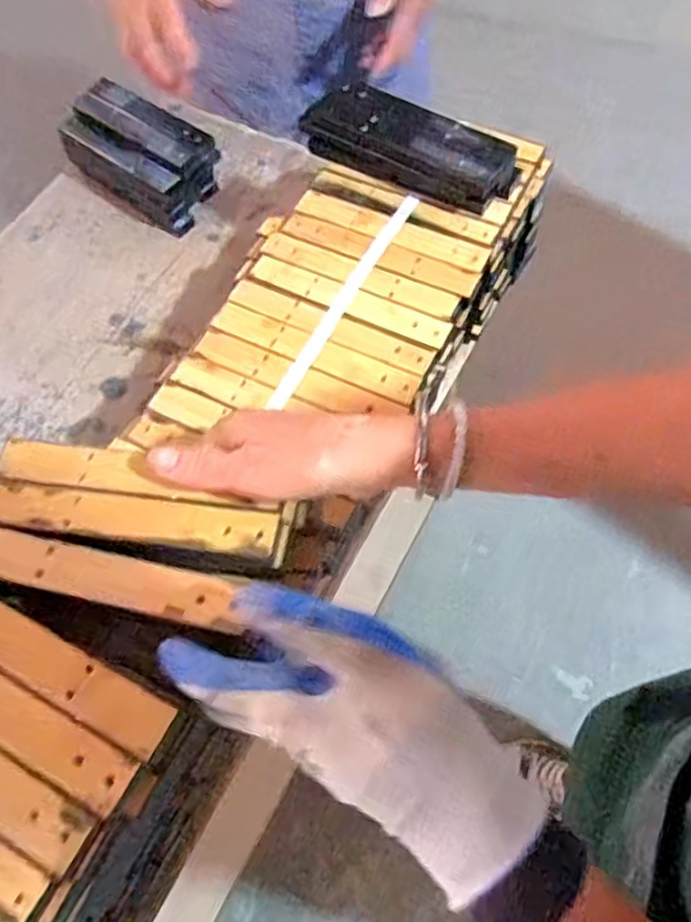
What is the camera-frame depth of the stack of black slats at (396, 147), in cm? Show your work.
Opposite edges: (307, 108), (510, 188)
Actual span across the view ≈ 19.5 cm
Apparent span = √((510 - 307)² + (188 - 108)²) = 218 px
Focal length ≈ 670 px
Depth = focal length × actual span / apparent span = 670 × 19.5 / 218 = 59.9 cm
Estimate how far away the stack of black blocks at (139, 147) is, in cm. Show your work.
Opposite edges: (71, 107), (215, 193)
Actual span across the view ≈ 20.0 cm
Apparent span = √((215 - 71)² + (193 - 107)²) = 168 px
Depth = focal length × actual span / apparent span = 670 × 20.0 / 168 = 79.8 cm
